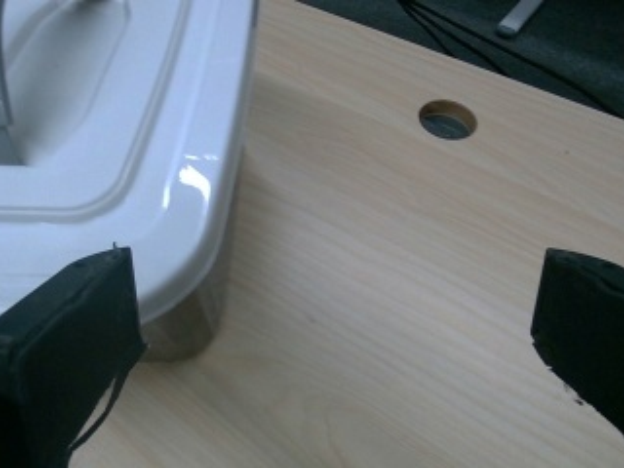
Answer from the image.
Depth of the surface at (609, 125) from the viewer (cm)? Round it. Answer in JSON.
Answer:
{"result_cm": 36}
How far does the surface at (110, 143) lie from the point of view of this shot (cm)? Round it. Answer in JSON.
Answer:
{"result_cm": 16}
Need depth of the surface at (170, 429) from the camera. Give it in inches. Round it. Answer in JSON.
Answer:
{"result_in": 9}
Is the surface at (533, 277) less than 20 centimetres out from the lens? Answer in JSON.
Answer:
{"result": false}
